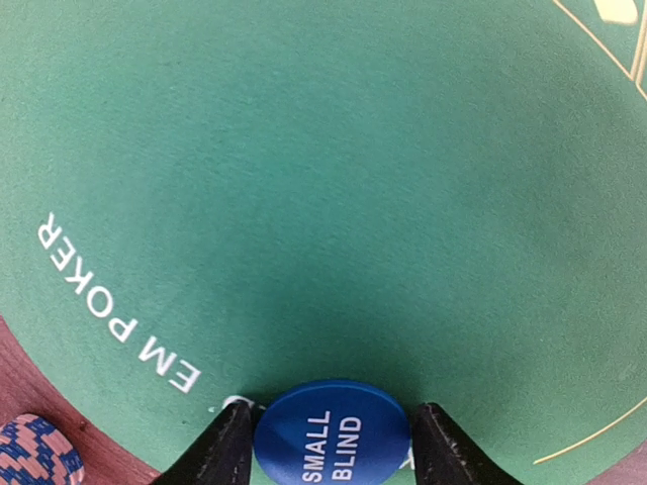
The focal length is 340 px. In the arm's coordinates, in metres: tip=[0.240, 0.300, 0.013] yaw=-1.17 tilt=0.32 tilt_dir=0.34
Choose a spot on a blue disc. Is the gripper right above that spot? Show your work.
Blue disc: at (329, 431)
Going straight down, the gripper lands at: (334, 423)
Error right in the picture: about -0.002 m
Error up in the picture: about 0.001 m
Picture right, in the arm's axes = (cos(yaw), sin(yaw)) = (cos(-1.17), sin(-1.17)) = (0.390, -0.921)
Picture up, in the arm's axes = (-sin(yaw), cos(yaw)) = (0.921, 0.390)
Move = error right * picture right + error up * picture up = -0.002 * (0.390, -0.921) + 0.001 * (0.921, 0.390) = (0.000, 0.002) m
Target = tip + move = (0.240, 0.300) + (0.000, 0.002) = (0.240, 0.302) m
Length of the move = sqrt(0.000^2 + 0.002^2) = 0.002 m
Lined up (within 0.02 m)? 0.002 < 0.02, so yes
